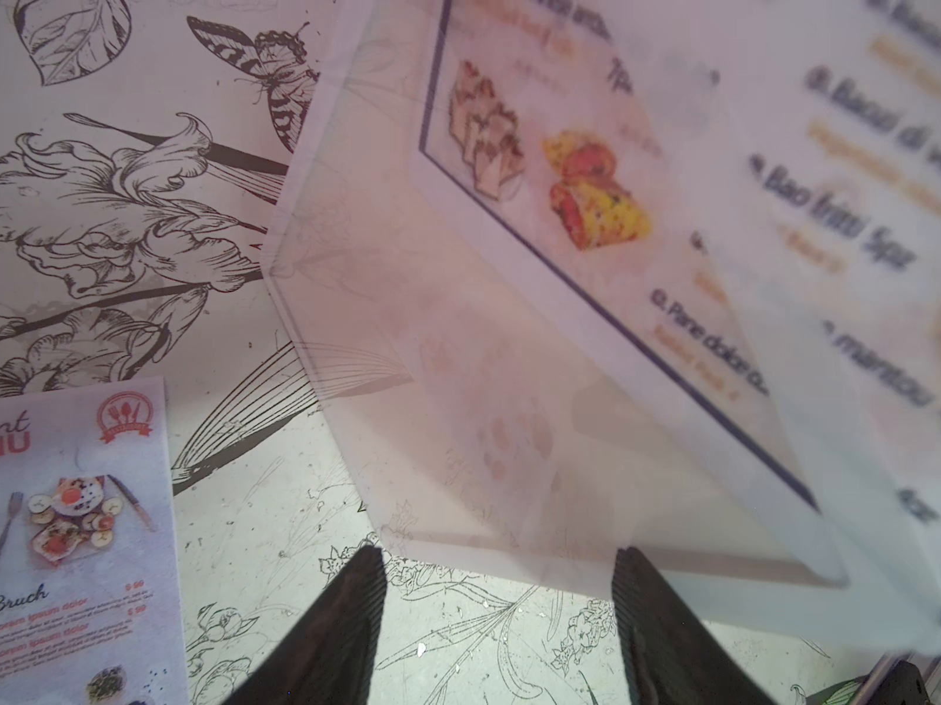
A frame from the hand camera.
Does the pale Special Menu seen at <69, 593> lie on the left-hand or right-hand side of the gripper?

left

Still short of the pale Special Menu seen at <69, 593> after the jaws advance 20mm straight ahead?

yes

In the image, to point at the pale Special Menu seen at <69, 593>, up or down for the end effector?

down

